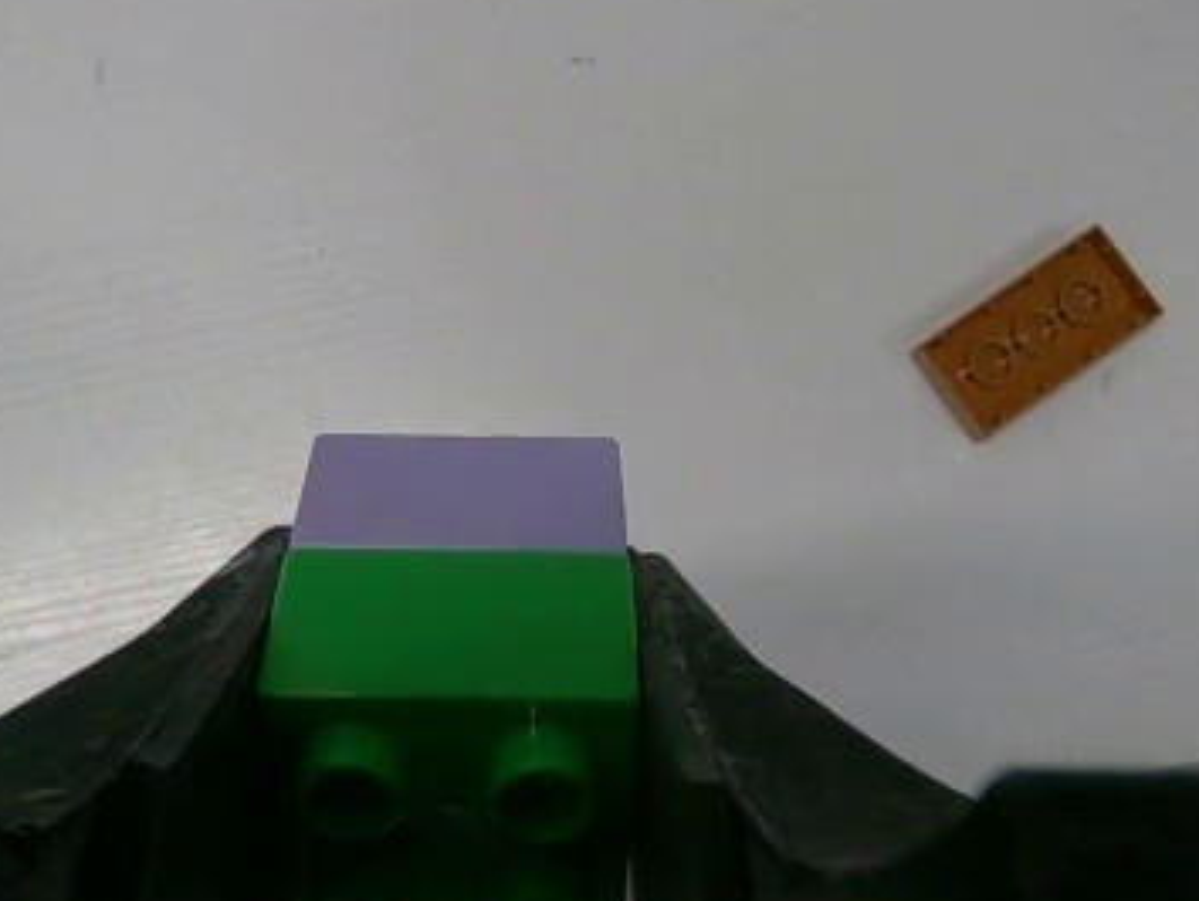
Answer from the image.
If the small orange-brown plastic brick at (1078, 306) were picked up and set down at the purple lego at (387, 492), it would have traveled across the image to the left.
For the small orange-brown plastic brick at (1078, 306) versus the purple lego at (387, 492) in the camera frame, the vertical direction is up.
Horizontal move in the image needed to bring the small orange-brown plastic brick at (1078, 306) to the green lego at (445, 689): left.
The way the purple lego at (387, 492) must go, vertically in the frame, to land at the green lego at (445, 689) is down.
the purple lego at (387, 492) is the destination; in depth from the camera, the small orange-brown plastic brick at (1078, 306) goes closer
